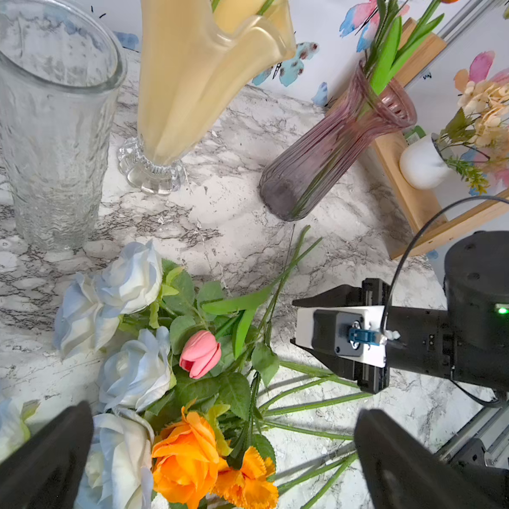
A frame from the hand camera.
For a straight-on approach to the purple vase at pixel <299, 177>, what lateral and vertical repositioning does the gripper need first? Give it in millimetres. Format: JSON Positive means right and down.
=> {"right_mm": 109, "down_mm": -3}
How far does the orange bloom at pixel <189, 460> sit to either side of the jaws? Give it in millimetres. Format: JSON Positive means right.
=> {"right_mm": -25}
Measure the gap from the fingertips to the pink tulip bud. Give it in millimetres. Format: JSON
=> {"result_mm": 163}
Determine the axial distance between the fingertips and the purple vase. Give it in millimetres. Format: JSON
=> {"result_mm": 347}
How far ahead, along the approach direction, is the orange bloom at pixel <189, 460> from the gripper fingers? Give it in millimetres. Format: JSON
=> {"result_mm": 62}
